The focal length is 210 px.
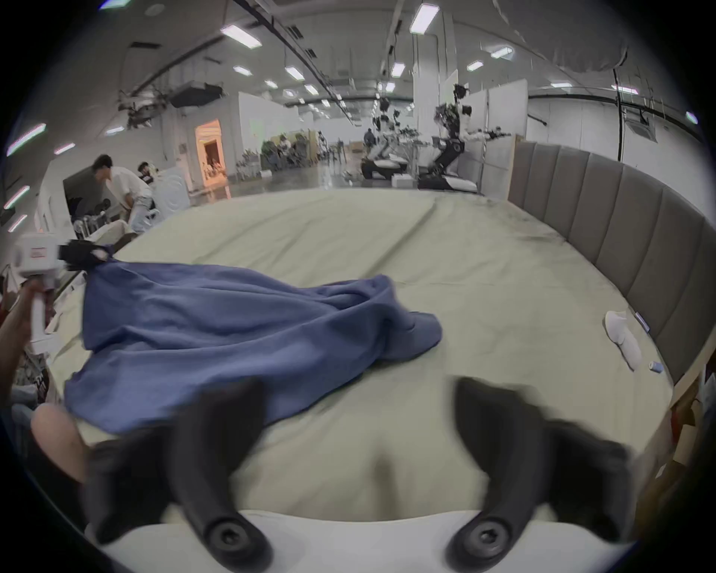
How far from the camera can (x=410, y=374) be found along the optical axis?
201 millimetres

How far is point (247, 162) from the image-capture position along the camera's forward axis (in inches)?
208.00

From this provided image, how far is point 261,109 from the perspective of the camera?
488.6 centimetres

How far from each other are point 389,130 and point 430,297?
12.818 ft

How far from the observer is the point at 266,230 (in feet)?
1.701

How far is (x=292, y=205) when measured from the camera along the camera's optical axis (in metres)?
0.716

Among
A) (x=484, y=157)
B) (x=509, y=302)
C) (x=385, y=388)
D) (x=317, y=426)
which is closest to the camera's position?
(x=317, y=426)

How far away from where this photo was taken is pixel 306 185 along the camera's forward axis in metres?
3.631

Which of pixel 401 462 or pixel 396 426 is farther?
pixel 396 426

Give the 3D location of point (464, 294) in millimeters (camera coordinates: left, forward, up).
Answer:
(-163, 299, -12)

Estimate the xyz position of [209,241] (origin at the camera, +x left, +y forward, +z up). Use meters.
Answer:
(0.414, 0.493, 0.126)

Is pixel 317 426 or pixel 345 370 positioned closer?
pixel 317 426

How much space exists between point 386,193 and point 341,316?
30.67 inches

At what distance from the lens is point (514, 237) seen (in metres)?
0.488

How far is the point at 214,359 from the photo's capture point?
0.154m

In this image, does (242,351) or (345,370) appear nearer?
(242,351)

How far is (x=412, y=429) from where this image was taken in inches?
6.13

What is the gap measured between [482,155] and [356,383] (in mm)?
3635

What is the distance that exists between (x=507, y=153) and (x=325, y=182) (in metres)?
3.108

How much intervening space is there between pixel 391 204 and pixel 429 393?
0.635m

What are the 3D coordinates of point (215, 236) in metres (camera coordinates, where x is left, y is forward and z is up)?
(0.415, 0.520, 0.147)

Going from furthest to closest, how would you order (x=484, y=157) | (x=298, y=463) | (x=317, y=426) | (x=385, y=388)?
(x=484, y=157) > (x=385, y=388) > (x=317, y=426) > (x=298, y=463)

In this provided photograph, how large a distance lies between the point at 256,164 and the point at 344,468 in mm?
7216
